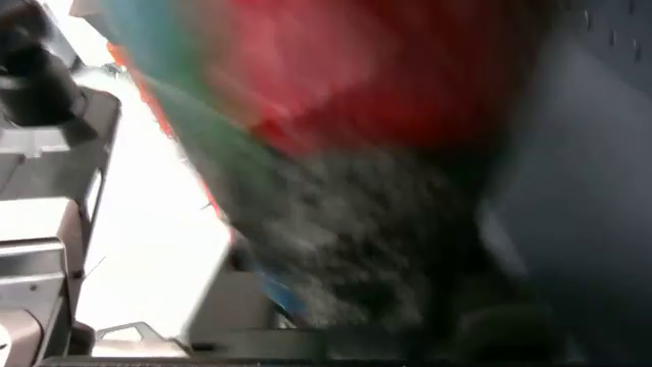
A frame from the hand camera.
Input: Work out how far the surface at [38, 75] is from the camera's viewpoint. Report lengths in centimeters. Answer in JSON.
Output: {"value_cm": 39.2}
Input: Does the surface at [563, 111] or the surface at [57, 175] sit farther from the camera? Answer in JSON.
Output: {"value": "surface at [57, 175]"}
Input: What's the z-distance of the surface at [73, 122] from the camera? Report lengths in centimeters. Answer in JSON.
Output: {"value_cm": 43.0}
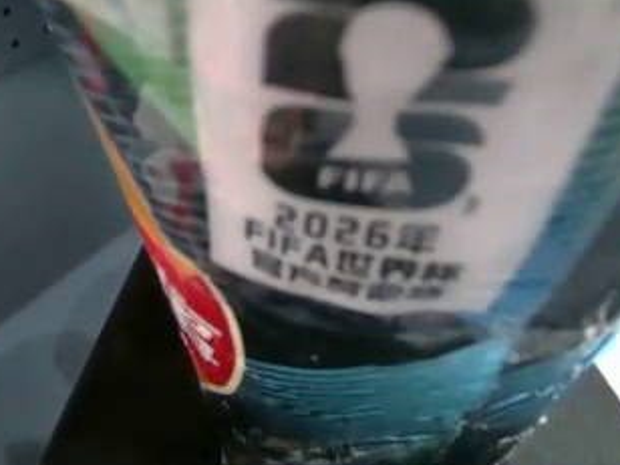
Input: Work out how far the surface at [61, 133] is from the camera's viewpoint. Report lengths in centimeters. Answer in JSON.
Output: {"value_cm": 36.9}
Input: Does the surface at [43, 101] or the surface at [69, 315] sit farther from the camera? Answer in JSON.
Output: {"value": "surface at [43, 101]"}
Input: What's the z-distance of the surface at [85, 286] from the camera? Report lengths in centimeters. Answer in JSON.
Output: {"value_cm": 30.6}
